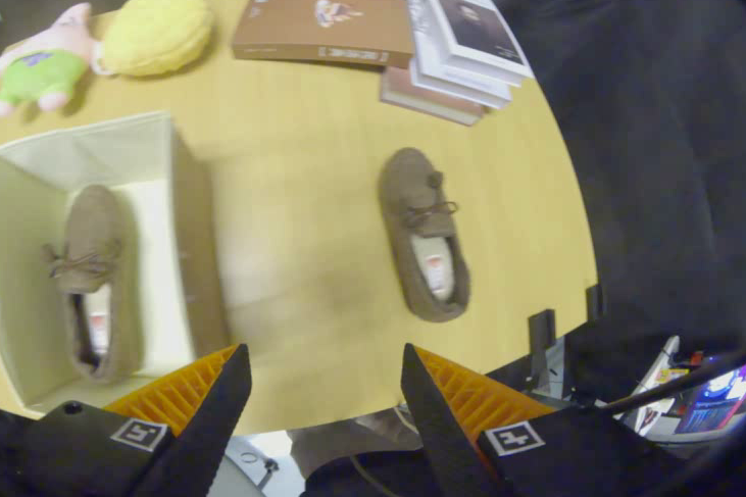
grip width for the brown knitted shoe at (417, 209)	7.6 cm
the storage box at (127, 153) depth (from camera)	26.6 cm
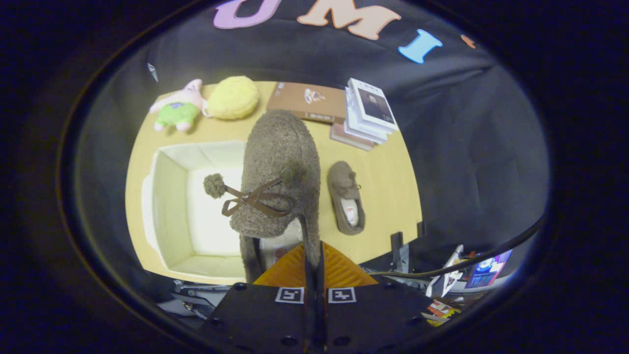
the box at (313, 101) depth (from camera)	46.8 cm
